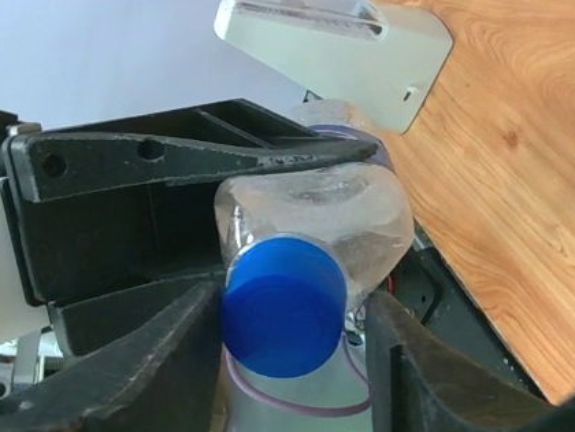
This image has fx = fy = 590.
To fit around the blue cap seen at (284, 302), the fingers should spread 2.8 cm.
